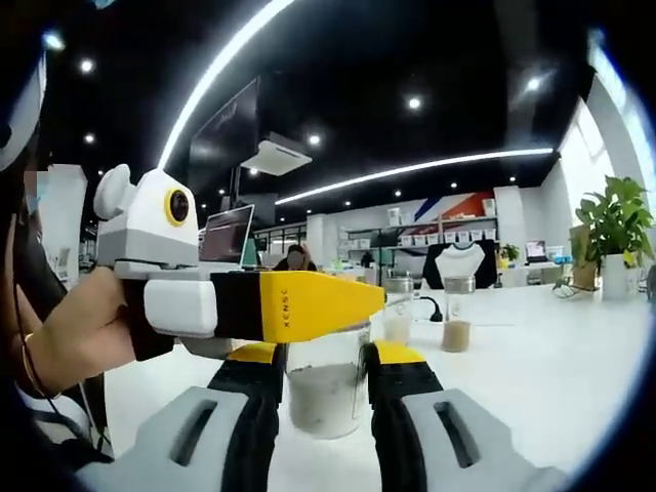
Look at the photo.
Question: Tell me if the spot at (390, 254) is farther away than the bottle near (326, 402).
Answer: Yep.

Question: Less than 0.37 meters between the lens and the spot at (220, 122)?
Answer: Nope.

Question: Is the spot at (451, 175) in excess of 7 meters from the lens?
Answer: Nope.

Question: How far apart are the spot at (390, 254) and the spot at (395, 200) in real space, point to point? Tell me briefly.
Answer: It comes to 2.17 meters.

